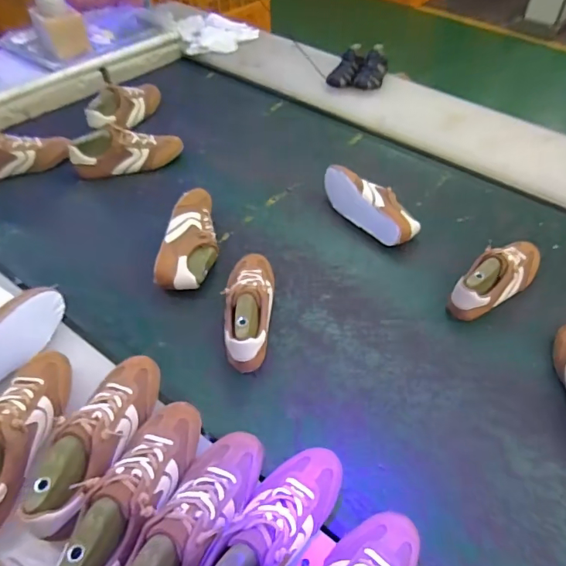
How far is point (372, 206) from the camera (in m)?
0.907
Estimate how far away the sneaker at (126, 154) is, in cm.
102.2
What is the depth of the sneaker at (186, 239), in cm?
85.6
